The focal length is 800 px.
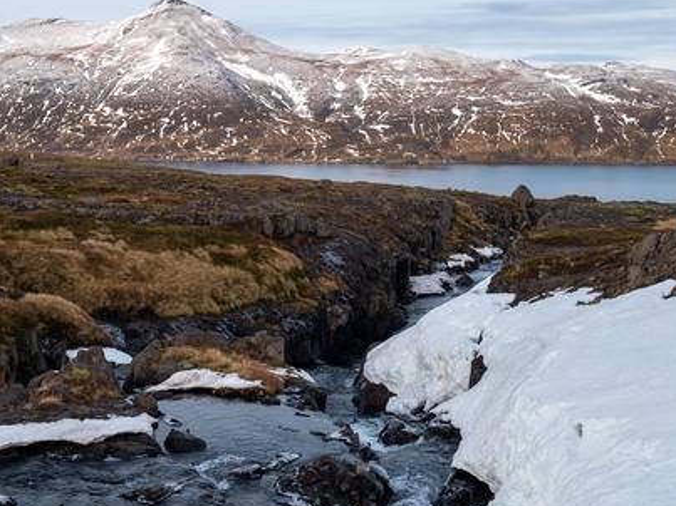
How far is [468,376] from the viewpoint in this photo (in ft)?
123

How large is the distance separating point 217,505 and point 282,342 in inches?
844

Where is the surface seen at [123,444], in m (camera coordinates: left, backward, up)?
(7.48, -27.42, -6.69)

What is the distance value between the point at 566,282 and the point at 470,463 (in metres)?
18.8

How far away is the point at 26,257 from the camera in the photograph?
5074cm

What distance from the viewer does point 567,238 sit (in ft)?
239

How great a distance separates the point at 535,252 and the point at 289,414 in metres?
35.9

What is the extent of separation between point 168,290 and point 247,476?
26.8 m

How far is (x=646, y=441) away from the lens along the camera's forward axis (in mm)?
18422

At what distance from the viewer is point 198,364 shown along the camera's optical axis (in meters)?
39.1

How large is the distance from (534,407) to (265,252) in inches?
1559

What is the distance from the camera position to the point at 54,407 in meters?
29.0

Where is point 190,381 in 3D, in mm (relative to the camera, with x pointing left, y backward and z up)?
(6867, -36751, -5960)

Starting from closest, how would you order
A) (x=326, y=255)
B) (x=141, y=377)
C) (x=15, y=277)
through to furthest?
(x=141, y=377)
(x=15, y=277)
(x=326, y=255)

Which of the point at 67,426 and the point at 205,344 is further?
the point at 205,344

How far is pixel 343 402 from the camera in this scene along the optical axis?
41317mm

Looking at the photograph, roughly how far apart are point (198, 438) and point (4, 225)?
119 ft

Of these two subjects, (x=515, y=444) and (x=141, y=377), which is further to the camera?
(x=141, y=377)

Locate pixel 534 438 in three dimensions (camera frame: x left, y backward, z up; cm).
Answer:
(-544, -2292, -517)

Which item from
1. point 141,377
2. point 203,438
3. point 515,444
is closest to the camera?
point 515,444

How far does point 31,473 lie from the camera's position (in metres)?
24.6

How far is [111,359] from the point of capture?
39.9m

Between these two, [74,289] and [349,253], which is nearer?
[74,289]
